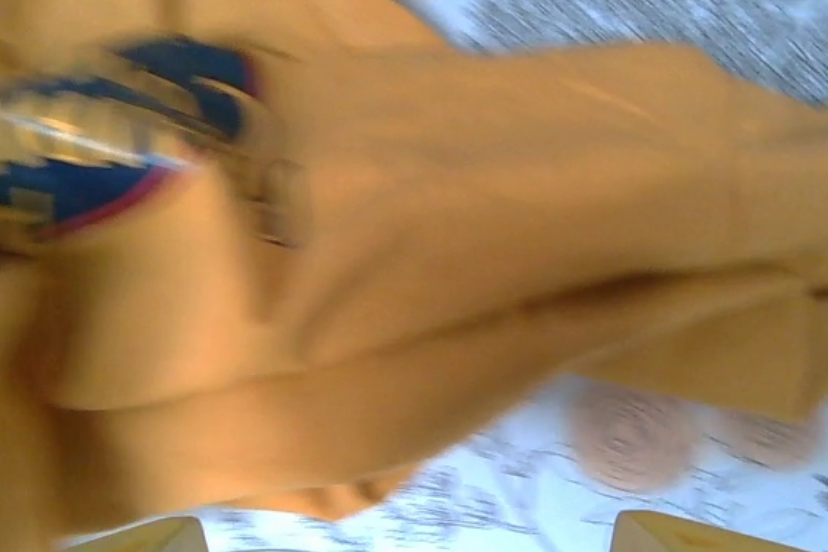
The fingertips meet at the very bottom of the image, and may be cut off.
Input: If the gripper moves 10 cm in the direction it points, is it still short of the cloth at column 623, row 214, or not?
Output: No
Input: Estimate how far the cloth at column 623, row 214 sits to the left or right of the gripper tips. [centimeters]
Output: Right 5.7 cm
